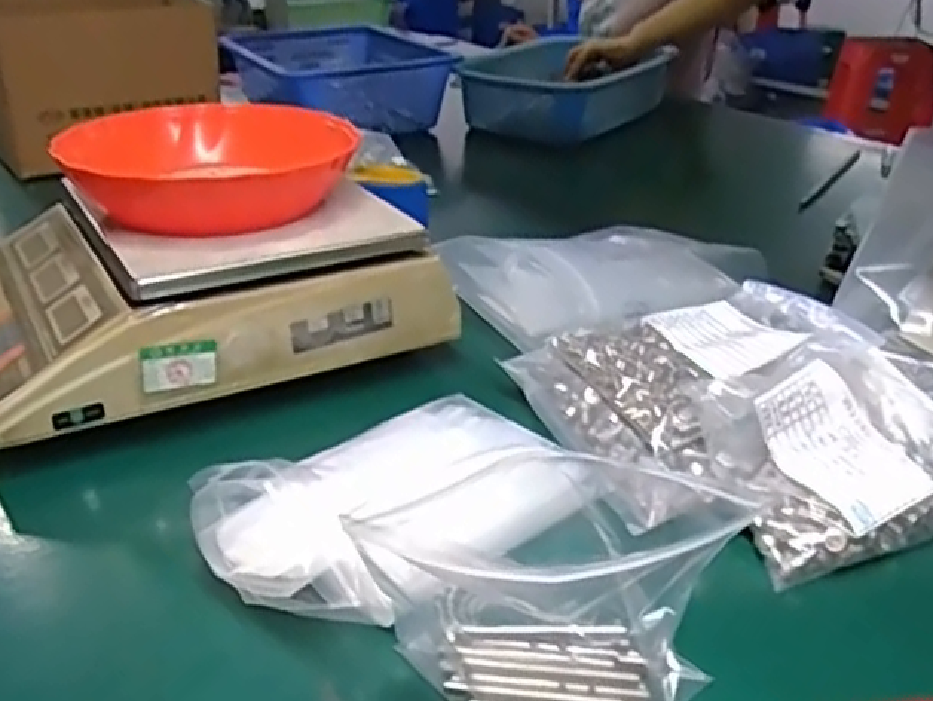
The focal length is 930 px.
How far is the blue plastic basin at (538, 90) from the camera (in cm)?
137.0
